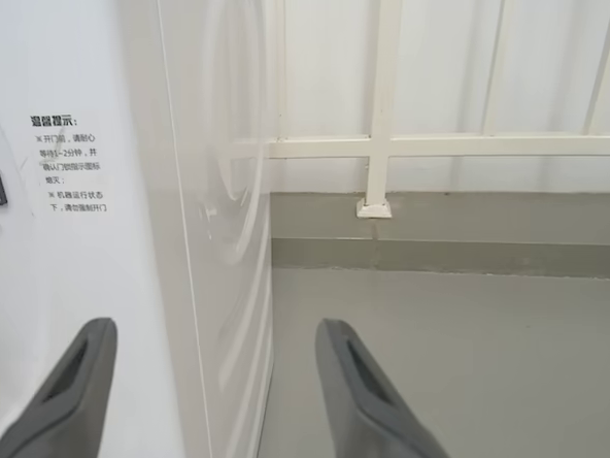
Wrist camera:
Relative to the camera, pixel <247, 277> sits at a depth of 53.2cm.
The front-to-back separation from pixel <480, 266> back to pixel <358, 162> is 18.2cm.
From where the picture was taken, pixel <218, 396> is about 39.7cm away.
The actual distance between pixel <218, 396> and pixel <480, 266> is close to 87.2cm.
Depth-wise, of pixel <9, 380> and pixel <555, 214>, the nearer is pixel <9, 380>.
The distance between the lens and pixel <330, 185> is 136.6cm.
Between pixel <358, 162> and pixel <247, 277>, the distance is 85.2cm.
